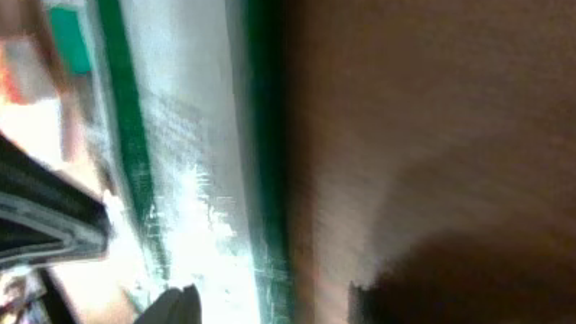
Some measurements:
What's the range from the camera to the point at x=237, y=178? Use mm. 109
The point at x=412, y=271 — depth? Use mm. 86
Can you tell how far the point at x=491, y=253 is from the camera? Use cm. 7.1
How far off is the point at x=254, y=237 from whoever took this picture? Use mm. 113
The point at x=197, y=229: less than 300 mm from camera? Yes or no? Yes
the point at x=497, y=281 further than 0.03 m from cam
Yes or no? Yes
